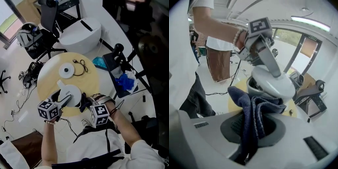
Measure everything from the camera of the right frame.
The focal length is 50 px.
Question: In terms of distance from the camera, does point (x=253, y=60) exceed the dark blue knitted cloth seen at (x=245, y=98)? Reply YES or NO.
Answer: YES.

Question: In terms of distance from the camera, does point (x=225, y=75) exceed point (x=236, y=59)? Reply YES or NO.
Answer: NO.

Question: In terms of distance from the camera, does point (x=239, y=44) exceed point (x=233, y=83)? Reply YES or NO.
Answer: NO.

Question: In terms of distance from the camera, does point (x=228, y=74) exceed point (x=221, y=53)? Reply YES or NO.
Answer: YES.

Question: Give me the direct distance from the dark blue knitted cloth seen at (x=245, y=98) to point (x=253, y=60). Use a full sentence.
Answer: The straight-line distance between the dark blue knitted cloth seen at (x=245, y=98) and point (x=253, y=60) is 5.3 inches.

